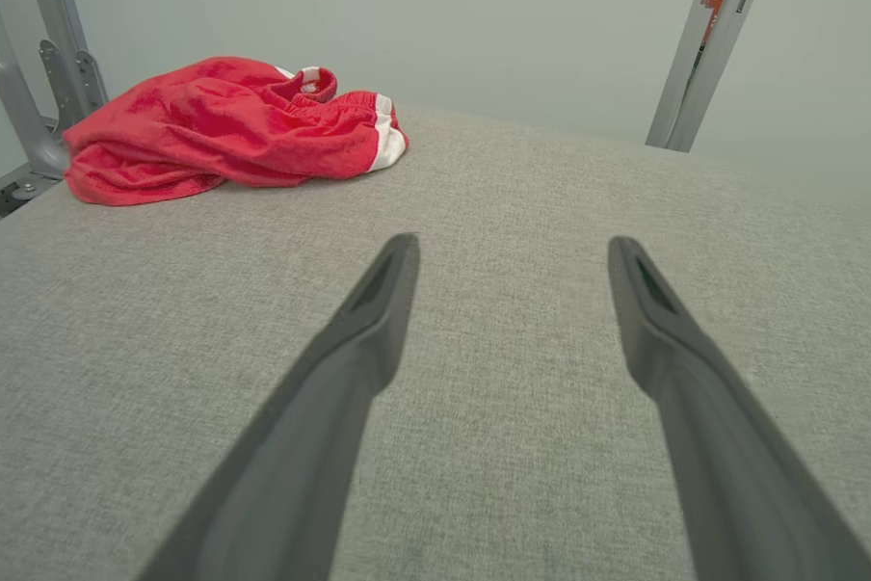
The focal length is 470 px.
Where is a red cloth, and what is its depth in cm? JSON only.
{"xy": [239, 121], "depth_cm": 29.9}
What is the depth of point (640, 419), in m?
0.203
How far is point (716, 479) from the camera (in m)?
0.059
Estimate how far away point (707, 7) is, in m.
0.650
